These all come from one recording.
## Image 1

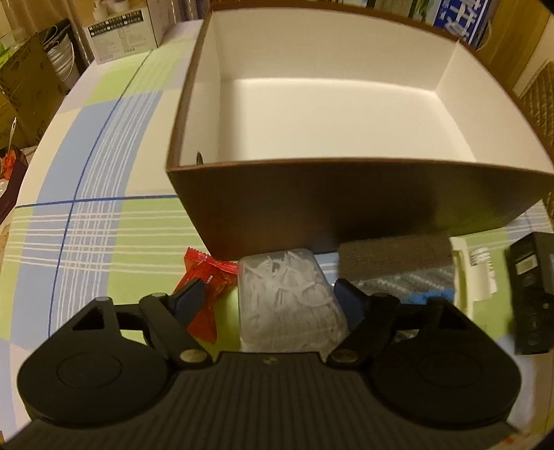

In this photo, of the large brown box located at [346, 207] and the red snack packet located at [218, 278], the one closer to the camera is the large brown box.
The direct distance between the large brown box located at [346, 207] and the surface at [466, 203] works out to 10 cm.
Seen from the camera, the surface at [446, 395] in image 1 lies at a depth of 4 cm.
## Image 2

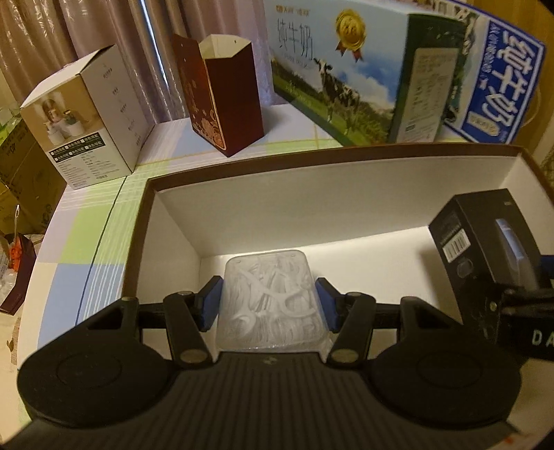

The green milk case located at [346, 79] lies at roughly 25 cm from the camera.
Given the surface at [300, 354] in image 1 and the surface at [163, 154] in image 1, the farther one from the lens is the surface at [163, 154] in image 1.
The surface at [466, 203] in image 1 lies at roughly 15 cm from the camera.
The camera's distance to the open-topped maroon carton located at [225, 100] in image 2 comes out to 28 cm.
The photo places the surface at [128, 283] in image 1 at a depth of 19 cm.
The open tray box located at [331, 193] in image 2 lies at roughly 19 cm from the camera.
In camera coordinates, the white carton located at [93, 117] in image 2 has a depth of 25 cm.
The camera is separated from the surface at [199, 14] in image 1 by 95 cm.
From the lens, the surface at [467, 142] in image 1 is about 27 cm away.
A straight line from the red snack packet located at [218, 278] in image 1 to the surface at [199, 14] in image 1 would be 136 cm long.
